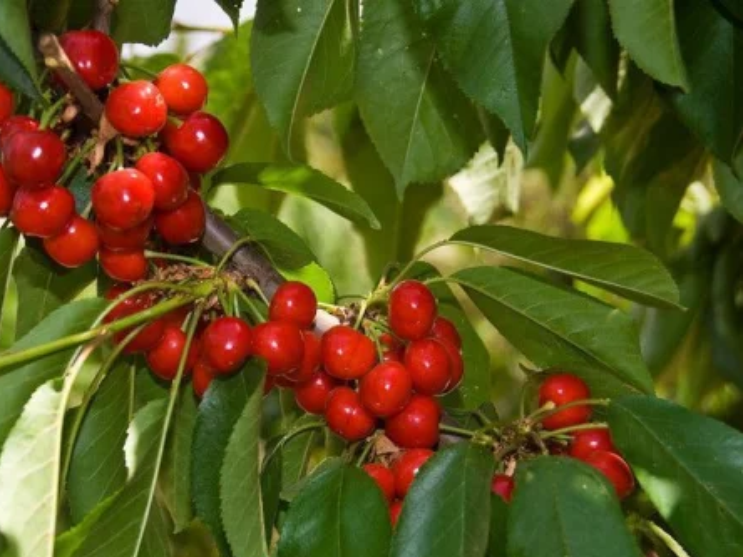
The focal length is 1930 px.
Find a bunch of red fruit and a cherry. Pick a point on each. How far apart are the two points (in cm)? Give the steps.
Bunch of red fruit: pixel (46, 158), depth ≈ 62.5 cm
Cherry: pixel (198, 141), depth ≈ 66.5 cm
Gap in the image plane ≈ 4.8 cm
Depth gap = 66.5 − 62.5 = 4.0 cm
Distance = √(gap in the image plane² + depth gap²) = √(4.8² + 4.0²) = 6.2 cm
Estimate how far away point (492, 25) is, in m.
0.62
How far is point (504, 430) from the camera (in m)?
0.66
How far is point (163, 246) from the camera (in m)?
0.69
